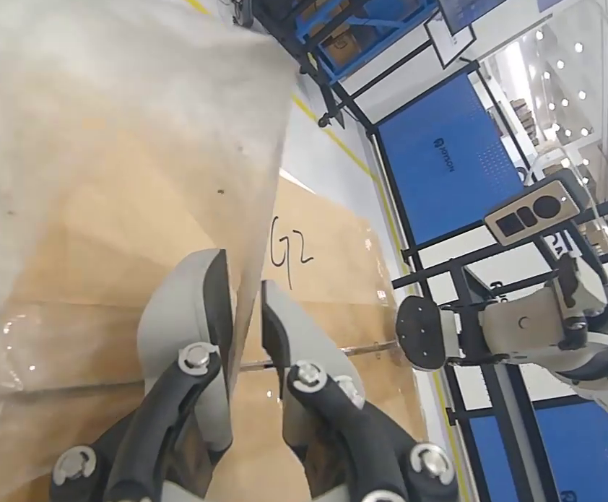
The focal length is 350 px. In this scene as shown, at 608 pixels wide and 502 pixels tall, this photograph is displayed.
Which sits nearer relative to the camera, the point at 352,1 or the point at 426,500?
the point at 426,500

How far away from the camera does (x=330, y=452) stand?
0.07 metres

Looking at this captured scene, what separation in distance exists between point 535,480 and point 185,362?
961mm

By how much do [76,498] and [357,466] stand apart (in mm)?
54

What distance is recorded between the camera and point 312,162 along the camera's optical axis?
246.4 cm

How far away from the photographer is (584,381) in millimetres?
279

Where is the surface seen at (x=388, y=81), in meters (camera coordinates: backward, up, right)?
(-3.520, 1.600, 0.787)

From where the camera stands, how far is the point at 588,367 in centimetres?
26.0

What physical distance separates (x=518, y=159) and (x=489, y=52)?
1.14m

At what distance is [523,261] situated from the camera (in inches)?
108.53

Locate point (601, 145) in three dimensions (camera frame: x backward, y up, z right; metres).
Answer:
(-4.244, 1.187, 3.349)

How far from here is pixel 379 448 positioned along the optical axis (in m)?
0.07

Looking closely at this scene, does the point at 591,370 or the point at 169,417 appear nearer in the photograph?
the point at 169,417

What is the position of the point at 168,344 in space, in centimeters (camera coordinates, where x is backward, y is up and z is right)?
(-9.4, -2.7, -3.9)

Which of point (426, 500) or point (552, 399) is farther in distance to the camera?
point (552, 399)

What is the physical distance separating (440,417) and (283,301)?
3045 millimetres

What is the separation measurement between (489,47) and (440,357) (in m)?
3.88

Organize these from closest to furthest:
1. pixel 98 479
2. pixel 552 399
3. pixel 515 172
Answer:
pixel 98 479, pixel 552 399, pixel 515 172

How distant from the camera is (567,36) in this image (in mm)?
3860

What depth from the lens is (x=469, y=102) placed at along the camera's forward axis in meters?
3.37

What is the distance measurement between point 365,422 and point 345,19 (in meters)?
2.98

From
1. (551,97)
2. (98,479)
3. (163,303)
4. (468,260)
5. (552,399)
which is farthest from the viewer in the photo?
(551,97)

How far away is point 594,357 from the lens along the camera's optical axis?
251mm
